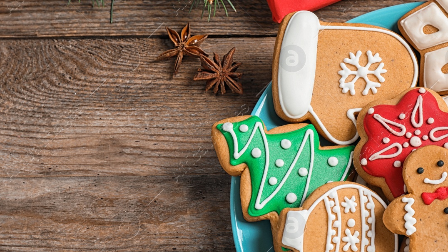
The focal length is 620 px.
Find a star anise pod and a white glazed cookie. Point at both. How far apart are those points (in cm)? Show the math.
Star anise pod: at (182, 46), depth ≈ 40.0 cm
White glazed cookie: at (336, 71), depth ≈ 35.4 cm
Offset in the image plane ≈ 9.1 cm
Depth offset = 40.0 - 35.4 = 4.6 cm
Distance = sqrt(offset in the image plane^2 + depth offset^2) = sqrt(9.1^2 + 4.6^2) = 10.2 cm
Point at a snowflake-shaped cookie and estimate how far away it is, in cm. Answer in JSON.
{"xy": [408, 136], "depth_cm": 34.0}
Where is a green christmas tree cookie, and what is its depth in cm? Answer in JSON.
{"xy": [276, 165], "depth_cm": 34.2}
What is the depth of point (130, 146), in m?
0.41
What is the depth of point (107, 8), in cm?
41.8
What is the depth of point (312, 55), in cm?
35.0
